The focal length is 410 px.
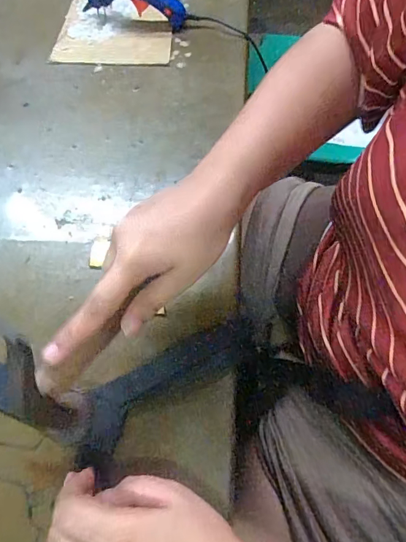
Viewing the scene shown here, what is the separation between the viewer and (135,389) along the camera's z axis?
1.112ft

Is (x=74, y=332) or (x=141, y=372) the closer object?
(x=74, y=332)

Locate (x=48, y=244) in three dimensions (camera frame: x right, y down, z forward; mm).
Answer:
(-152, -30, 396)

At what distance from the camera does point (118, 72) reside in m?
0.495

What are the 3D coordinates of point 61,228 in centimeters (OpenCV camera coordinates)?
(-14.3, -4.7, 40.3)

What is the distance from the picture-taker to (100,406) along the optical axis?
330mm

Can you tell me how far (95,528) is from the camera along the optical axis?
252 mm

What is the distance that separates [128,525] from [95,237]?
9.26 inches

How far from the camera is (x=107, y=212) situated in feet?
1.338

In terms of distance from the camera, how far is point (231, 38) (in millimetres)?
509

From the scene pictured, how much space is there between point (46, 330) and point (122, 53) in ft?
1.219

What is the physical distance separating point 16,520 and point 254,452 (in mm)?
232

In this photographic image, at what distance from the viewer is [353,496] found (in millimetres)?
418

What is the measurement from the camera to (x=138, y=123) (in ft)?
1.509

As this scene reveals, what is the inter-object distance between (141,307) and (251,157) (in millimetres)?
133

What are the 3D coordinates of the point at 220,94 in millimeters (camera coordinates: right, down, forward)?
(20, -219, 481)

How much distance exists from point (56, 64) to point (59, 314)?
343mm

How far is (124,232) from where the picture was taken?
0.865 ft

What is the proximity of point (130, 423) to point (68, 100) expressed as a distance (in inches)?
14.63
